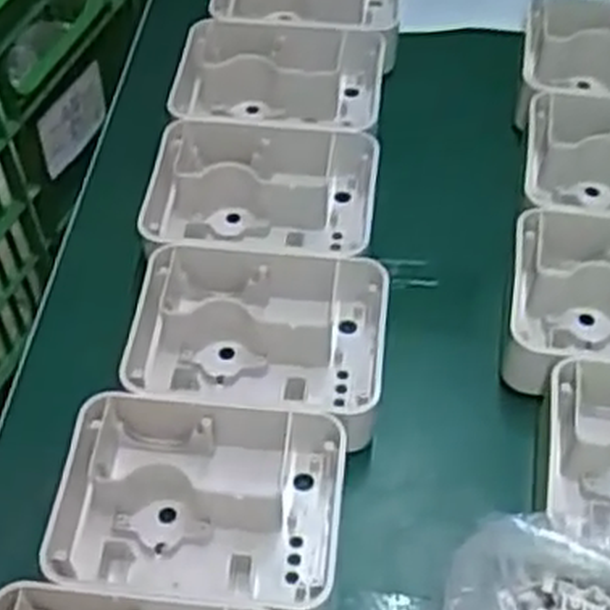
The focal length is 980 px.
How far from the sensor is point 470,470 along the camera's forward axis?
49.7 centimetres

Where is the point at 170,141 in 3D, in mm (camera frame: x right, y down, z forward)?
(-81, -98, 592)

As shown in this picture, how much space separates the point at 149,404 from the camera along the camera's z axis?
47.3 cm

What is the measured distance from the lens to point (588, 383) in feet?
1.587

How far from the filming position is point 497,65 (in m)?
0.705

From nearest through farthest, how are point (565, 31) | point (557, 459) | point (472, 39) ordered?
point (557, 459)
point (565, 31)
point (472, 39)

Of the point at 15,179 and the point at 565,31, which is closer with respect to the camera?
the point at 565,31

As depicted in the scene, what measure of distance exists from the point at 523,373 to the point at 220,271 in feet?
0.554

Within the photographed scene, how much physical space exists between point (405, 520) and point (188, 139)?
10.87 inches

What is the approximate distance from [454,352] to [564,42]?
0.237 metres

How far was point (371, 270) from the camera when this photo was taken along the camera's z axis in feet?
1.710

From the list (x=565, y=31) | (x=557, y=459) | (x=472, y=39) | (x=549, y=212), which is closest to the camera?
(x=557, y=459)

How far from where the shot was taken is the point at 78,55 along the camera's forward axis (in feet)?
2.430

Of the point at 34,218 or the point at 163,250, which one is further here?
the point at 34,218

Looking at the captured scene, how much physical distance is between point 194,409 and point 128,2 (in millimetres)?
436

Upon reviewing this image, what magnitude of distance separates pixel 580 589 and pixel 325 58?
37.7cm

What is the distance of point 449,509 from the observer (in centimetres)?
48.5

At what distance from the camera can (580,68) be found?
2.128 ft

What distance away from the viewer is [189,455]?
0.490 meters

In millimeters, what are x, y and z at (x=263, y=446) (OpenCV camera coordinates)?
(-20, 70, 486)

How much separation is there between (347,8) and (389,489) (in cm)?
35.9

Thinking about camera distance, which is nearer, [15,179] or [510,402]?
[510,402]

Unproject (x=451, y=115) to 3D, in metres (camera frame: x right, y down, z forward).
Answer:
(0.106, -0.138, 0.726)
